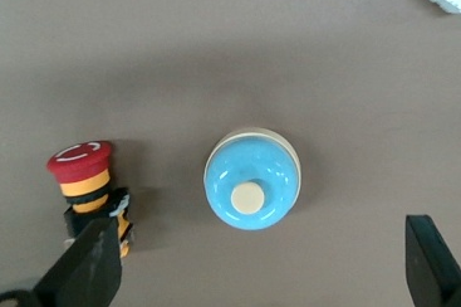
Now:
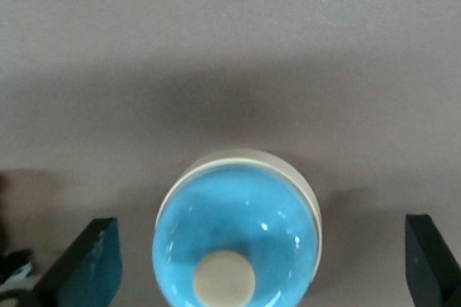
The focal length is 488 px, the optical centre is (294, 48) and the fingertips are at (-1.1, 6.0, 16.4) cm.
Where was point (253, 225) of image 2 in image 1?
[263, 169]
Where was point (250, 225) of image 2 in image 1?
[261, 169]
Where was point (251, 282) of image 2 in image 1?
[262, 198]
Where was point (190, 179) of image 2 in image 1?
[226, 144]
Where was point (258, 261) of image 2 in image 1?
[266, 187]
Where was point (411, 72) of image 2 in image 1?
[353, 82]
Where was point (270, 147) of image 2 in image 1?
[272, 126]
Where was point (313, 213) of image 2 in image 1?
[295, 164]
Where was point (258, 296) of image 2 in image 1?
[266, 205]
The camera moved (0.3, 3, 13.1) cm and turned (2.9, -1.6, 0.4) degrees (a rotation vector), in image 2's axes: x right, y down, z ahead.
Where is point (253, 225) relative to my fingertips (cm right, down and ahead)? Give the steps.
Same point in image 1: (263, 169)
Lens distortion: small
With the camera's turn undone = (263, 169) rotated by (-2.9, 1.6, -0.4) degrees = (277, 196)
Disparity in y = 196 - 225 = -29 px
Pixels from centre = 196 - 48 = 148 px
Depth = (focal length × move down - pixels from centre × move ahead) / disparity = (488 × 3 - 148 × 13.1) / (-29) = (1464 - 1938.8) / (-29) = -474.8 / (-29) = 16.4 cm
Right of the camera = (x - centre x) × depth / focal length = (253 - 294) × 16.4 / 488 = -1.4 cm
Down from the camera = (y - centre y) × depth / focal length = (225 - 48) × 16.4 / 488 = 5.9 cm
From the fingertips = (right, down, depth) - fingertips = (-1.4, 5.9, 16.4) - (-1.1, 6.0, 16.4) = (-0.3, -0.1, 0.0) cm
Is that point where the fingertips would close? yes
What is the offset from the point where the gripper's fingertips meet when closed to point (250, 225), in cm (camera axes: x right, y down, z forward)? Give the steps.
Same point in image 1: (261, 169)
Lens distortion: small
With the camera's turn undone = (261, 169) rotated by (-2.9, 1.6, -0.4) degrees = (275, 196)
Disparity in y = 196 - 225 = -29 px
Pixels from centre = 196 - 48 = 148 px
Depth = (focal length × move down - pixels from centre × move ahead) / disparity = (488 × 3 - 148 × 13.1) / (-29) = (1464 - 1938.8) / (-29) = -474.8 / (-29) = 16.4 cm
Right of the camera = (x - centre x) × depth / focal length = (250 - 294) × 16.4 / 488 = -1.5 cm
Down from the camera = (y - centre y) × depth / focal length = (225 - 48) × 16.4 / 488 = 5.9 cm
From the fingertips = (right, down, depth) - fingertips = (-1.5, 5.9, 16.4) - (-1.1, 6.0, 16.4) = (-0.4, -0.1, 0.0) cm
Is that point where the fingertips would close? yes
